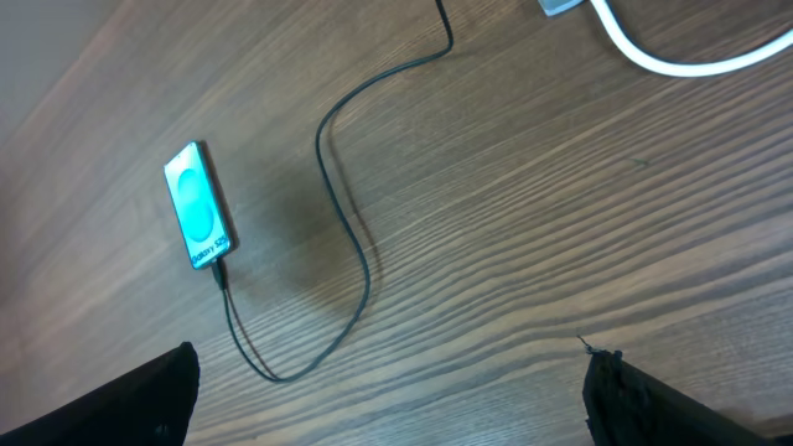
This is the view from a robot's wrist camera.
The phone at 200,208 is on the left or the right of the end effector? left
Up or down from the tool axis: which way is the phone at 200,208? down
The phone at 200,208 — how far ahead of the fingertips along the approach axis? 14.4 in
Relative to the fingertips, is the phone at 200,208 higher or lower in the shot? higher
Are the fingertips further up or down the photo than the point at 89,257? down
